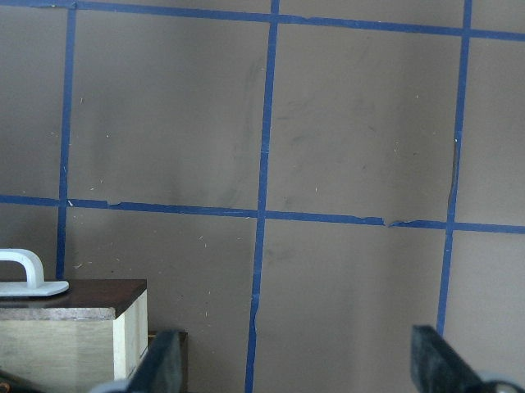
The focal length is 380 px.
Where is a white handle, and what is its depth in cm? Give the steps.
Pixel: (25, 257)
Opposite edges: (9, 249), (43, 281)
Apparent size = sqrt((43 - 9)^2 + (281 - 249)^2) = 47 px
Physical size ≈ 4.2 cm
Distance = focal length * physical size / apparent size = 380 * 4.2 / 47 = 34.0 cm
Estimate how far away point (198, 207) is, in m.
0.469
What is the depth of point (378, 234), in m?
0.475
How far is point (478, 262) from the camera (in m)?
0.479
